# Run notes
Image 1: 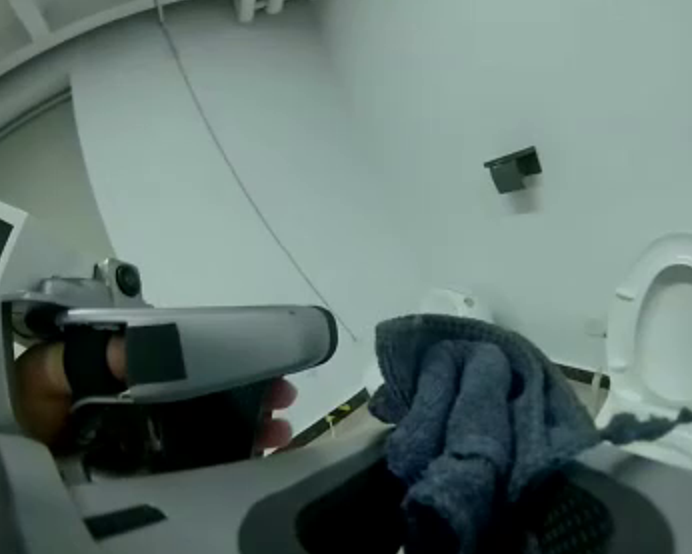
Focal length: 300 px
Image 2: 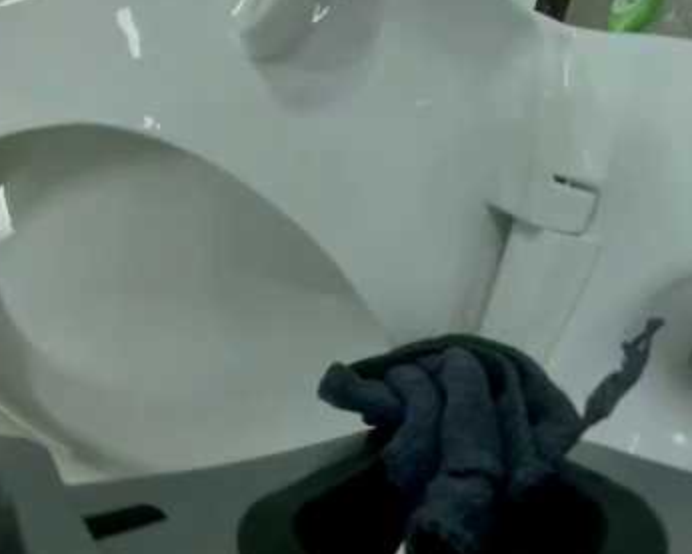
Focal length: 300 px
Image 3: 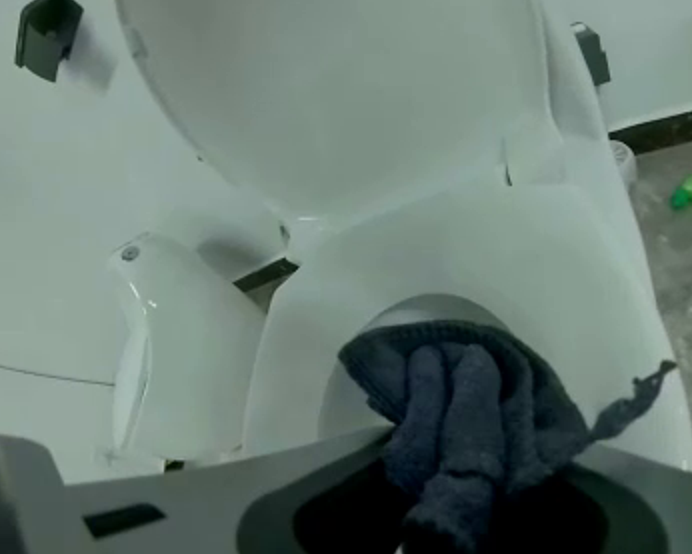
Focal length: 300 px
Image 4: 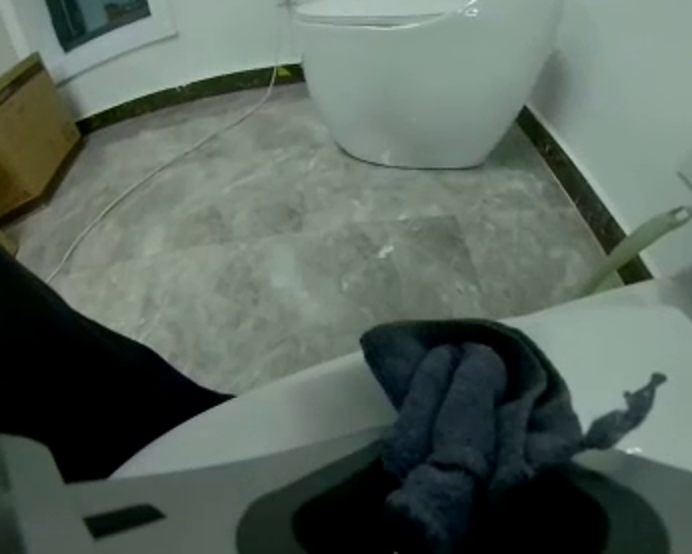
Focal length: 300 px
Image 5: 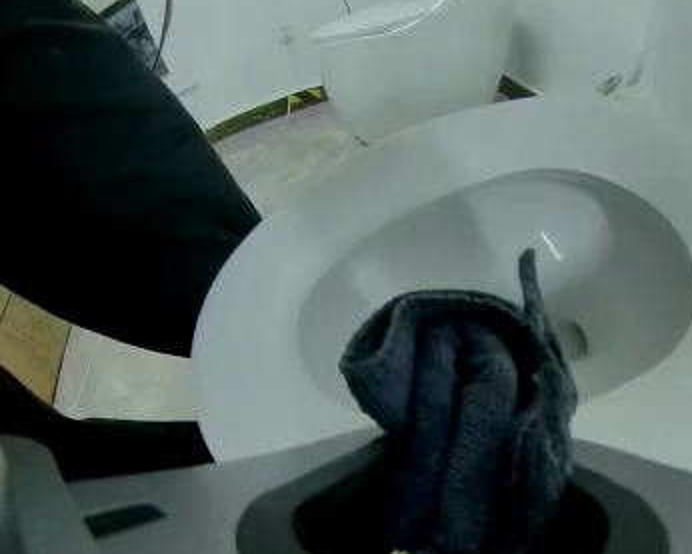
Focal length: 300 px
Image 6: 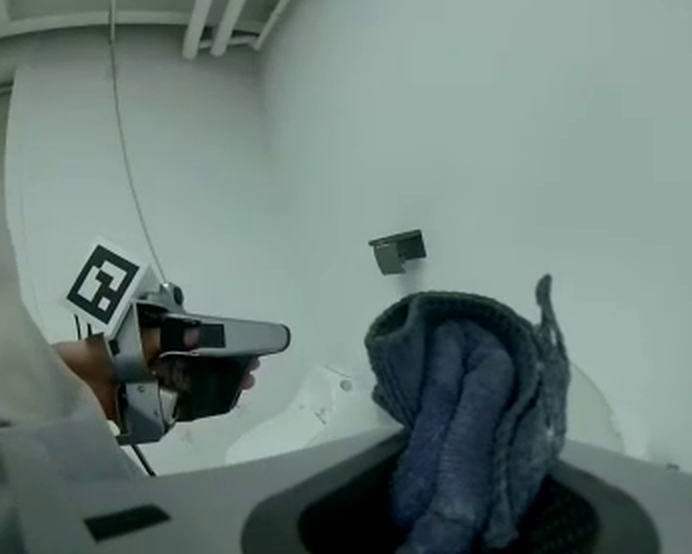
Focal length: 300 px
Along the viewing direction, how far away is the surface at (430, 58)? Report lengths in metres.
0.80 m from the camera.
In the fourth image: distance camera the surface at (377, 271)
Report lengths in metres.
The camera is 0.69 m from the surface at (377, 271).
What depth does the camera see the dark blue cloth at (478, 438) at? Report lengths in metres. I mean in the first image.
Roughly 0.07 m from the viewpoint.
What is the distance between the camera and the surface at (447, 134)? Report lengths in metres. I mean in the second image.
I'd say 0.14 m.
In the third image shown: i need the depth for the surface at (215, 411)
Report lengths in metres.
0.93 m.
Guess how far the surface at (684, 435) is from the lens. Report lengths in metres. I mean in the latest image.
That's 0.37 m.
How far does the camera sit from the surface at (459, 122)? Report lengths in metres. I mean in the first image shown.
About 1.13 m.
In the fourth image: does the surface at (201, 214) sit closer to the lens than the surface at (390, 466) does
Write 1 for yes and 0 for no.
0
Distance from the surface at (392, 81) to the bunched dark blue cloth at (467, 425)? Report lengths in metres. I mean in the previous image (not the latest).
Roughly 0.99 m.
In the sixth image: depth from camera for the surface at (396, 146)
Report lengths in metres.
Somewhere near 1.01 m.
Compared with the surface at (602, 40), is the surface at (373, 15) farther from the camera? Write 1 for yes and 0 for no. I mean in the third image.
0
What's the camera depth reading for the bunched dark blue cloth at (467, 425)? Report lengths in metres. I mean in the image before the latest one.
0.08 m.
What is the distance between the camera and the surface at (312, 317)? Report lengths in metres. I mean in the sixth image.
That's 1.89 m.
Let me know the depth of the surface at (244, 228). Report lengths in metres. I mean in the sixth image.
1.90 m or so.
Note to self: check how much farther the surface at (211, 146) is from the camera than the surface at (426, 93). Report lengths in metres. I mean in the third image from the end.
0.48 m more distance.
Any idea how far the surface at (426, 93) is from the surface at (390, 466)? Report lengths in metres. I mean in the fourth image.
About 0.76 m.
